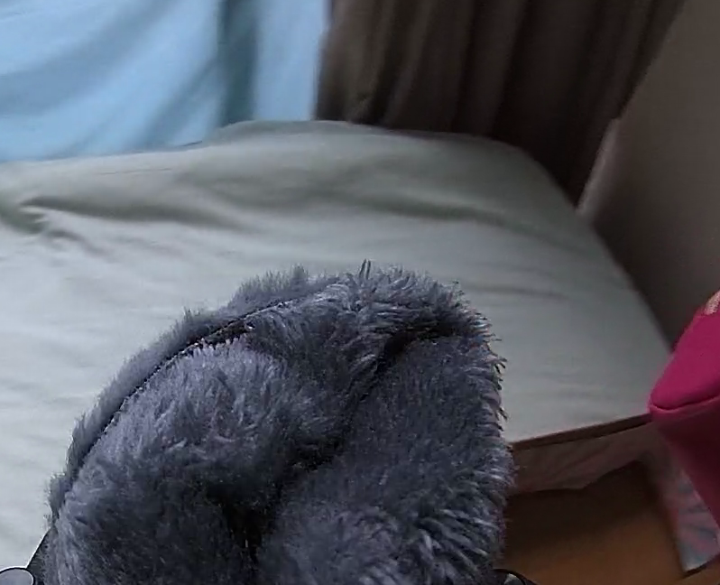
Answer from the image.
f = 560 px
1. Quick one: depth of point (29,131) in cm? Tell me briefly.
Maybe 88.4cm.
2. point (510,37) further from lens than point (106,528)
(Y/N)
Y
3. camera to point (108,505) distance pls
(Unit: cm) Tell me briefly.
I'd estimate 6.8cm.
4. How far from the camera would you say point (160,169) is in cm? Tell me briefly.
Maybe 66.9cm.
